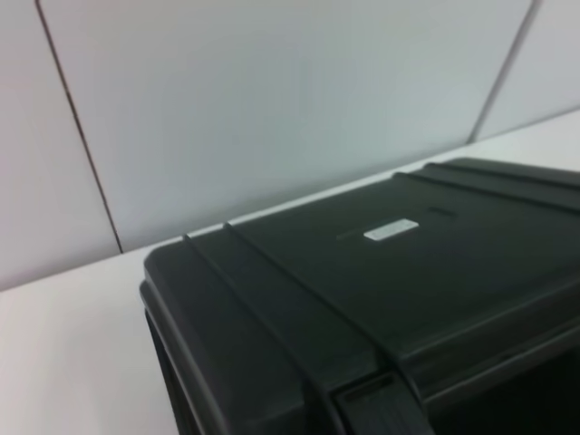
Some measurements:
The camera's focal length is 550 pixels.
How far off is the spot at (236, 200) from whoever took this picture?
Around 20.4in.
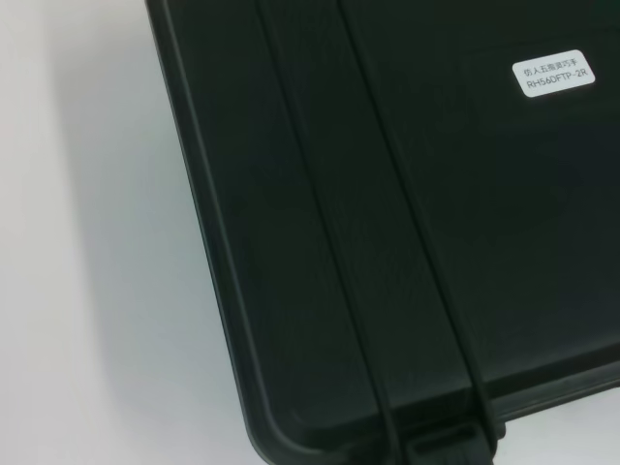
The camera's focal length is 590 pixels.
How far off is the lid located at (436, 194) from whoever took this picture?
Around 7.5in.
